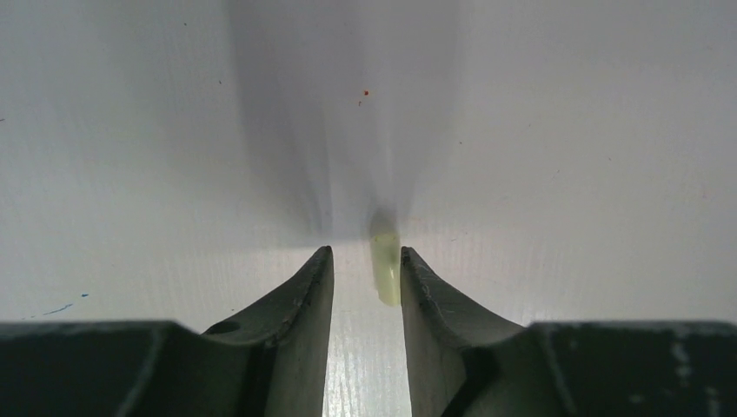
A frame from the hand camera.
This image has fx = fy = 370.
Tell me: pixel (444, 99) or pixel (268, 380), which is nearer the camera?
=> Pixel (268, 380).
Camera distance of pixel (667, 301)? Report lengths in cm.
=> 18.9 centimeters.
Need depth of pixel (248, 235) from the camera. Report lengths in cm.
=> 15.2 centimeters.
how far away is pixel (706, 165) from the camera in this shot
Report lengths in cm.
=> 16.2 centimeters.
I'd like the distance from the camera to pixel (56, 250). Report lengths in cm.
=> 14.6 centimeters.
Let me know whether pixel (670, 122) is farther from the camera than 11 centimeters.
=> Yes.
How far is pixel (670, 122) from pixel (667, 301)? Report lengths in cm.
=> 9.5 centimeters.
